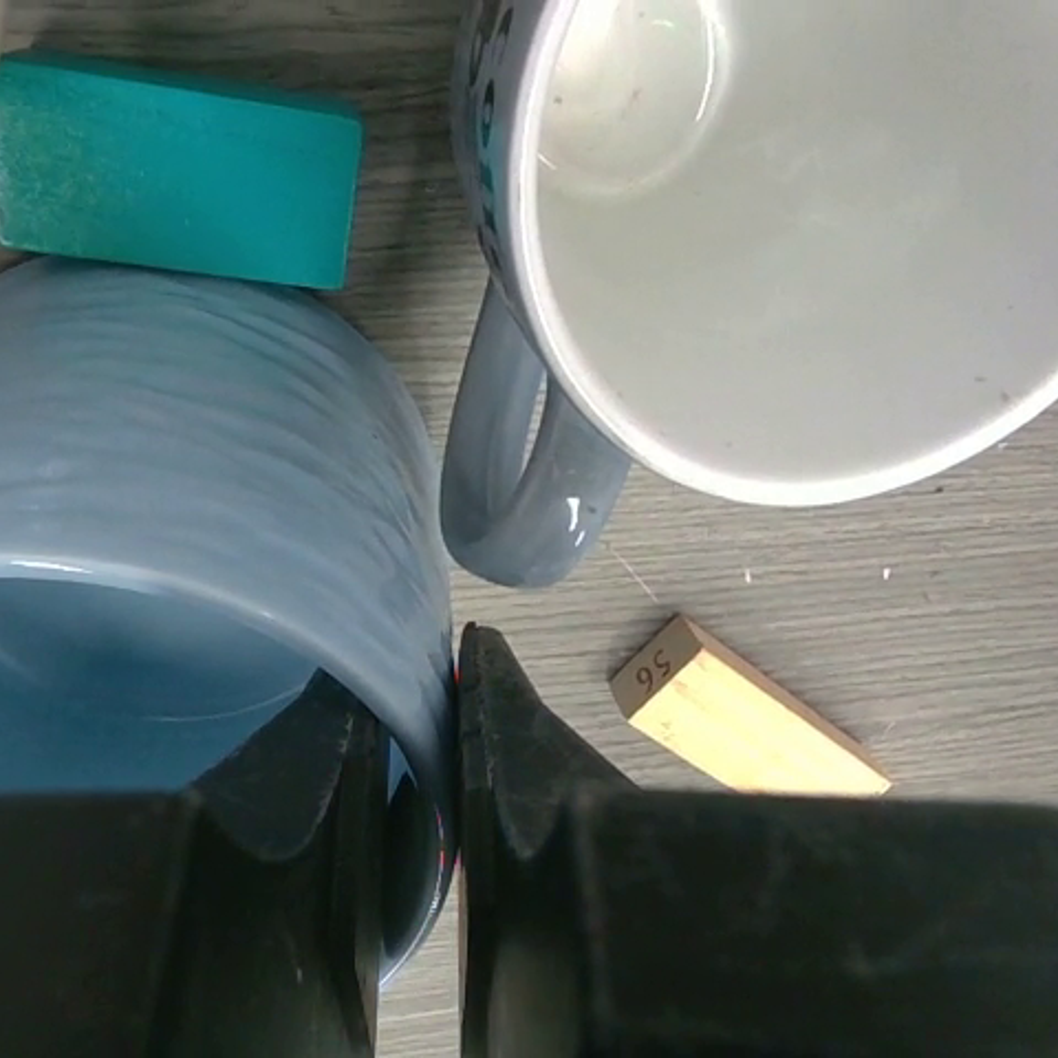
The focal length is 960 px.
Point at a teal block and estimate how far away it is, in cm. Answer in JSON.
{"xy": [162, 170], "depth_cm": 13.2}
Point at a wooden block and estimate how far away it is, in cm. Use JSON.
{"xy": [708, 706], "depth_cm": 21.2}
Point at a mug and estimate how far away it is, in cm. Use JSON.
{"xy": [838, 208], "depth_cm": 12.8}
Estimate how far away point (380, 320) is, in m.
0.173
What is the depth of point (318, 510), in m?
0.109
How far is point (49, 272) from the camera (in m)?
0.137
